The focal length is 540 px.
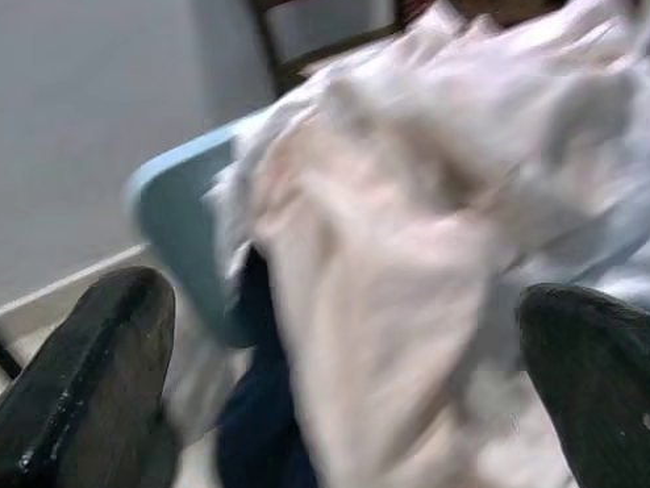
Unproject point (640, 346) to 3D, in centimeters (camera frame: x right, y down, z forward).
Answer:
(4.2, 1.4, 7.1)

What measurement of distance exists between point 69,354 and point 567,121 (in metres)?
0.17

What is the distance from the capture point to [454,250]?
167mm

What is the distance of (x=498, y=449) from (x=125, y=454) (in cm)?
11.9

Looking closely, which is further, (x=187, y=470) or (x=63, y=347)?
(x=187, y=470)

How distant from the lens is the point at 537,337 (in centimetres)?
9.8

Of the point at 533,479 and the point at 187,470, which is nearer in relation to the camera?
the point at 533,479

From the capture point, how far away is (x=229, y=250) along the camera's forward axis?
29.5 cm

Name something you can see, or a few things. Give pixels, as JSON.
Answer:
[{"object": "dark garment", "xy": [271, 450]}]

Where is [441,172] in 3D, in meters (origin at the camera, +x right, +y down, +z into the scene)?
(0.041, -0.025, 0.189)

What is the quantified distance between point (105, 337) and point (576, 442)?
7.5 cm

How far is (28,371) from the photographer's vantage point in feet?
0.22

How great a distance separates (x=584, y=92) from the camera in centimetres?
17.8

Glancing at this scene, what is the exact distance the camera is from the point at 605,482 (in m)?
0.08

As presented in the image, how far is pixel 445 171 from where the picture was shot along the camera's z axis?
188mm

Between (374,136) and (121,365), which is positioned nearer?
(121,365)

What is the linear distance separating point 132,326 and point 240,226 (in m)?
0.21

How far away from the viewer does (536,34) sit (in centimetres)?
26.6
